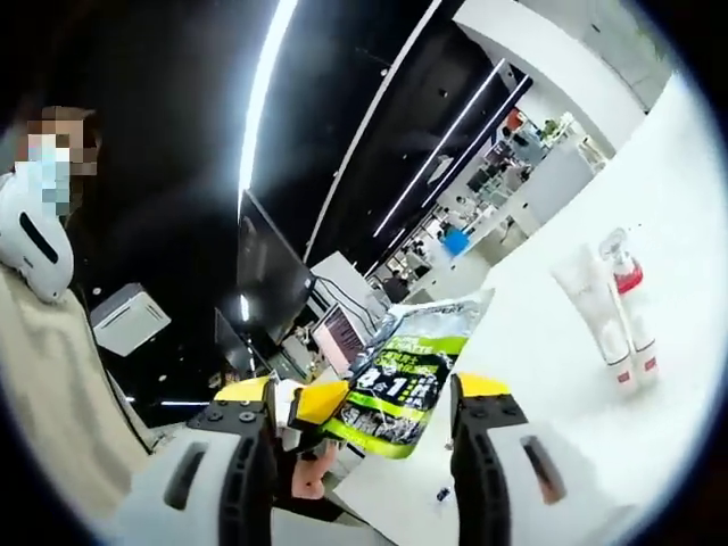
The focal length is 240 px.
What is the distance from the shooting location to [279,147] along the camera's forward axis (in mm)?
2077

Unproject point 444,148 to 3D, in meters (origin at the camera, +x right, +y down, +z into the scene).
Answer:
(1.748, -2.629, 4.396)

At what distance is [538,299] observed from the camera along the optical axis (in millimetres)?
488

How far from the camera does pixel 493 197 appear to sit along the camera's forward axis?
3147mm

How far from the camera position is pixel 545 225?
2.697ft

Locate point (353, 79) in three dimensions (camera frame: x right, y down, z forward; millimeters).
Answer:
(-88, -1947, 1834)

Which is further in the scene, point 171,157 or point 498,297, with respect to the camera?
point 171,157

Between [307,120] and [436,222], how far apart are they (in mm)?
3985

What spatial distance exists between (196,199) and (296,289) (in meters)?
1.931

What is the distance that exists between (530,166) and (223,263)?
4.678 meters

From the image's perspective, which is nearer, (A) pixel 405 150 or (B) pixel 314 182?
(B) pixel 314 182

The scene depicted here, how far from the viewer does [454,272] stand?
273.7 cm

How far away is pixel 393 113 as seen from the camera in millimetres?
2729

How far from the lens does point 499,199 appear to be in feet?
9.966

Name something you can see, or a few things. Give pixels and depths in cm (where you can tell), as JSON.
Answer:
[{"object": "dark monitor", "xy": [273, 273], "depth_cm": 68.3}, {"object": "red-collared spray bottle", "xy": [626, 284]}, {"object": "white table", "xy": [637, 431]}, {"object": "white tube", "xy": [586, 302]}]

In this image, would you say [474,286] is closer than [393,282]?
Yes

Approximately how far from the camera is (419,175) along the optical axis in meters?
4.696

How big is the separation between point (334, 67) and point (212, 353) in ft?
16.706
